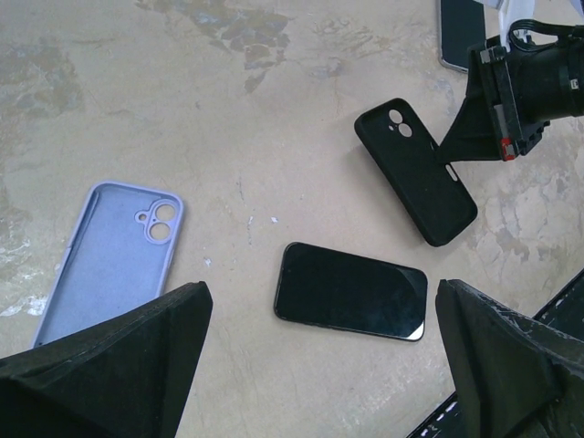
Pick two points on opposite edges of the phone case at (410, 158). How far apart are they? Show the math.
Real size: about 16.1 cm
Edges: (377, 107), (458, 234)
Size in pixels = sqrt((458 - 377)^2 + (234 - 107)^2) = 151 px
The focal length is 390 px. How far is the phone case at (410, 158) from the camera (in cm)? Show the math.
Distance = focal length * real size / size in pixels = 390 * 16.1 / 151 = 41.6 cm
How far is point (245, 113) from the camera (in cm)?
39.4
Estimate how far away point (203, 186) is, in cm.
35.8
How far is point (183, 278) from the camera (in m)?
0.329
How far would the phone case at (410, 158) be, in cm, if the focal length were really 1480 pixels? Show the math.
Distance = focal length * real size / size in pixels = 1480 * 16.1 / 151 = 157.8 cm
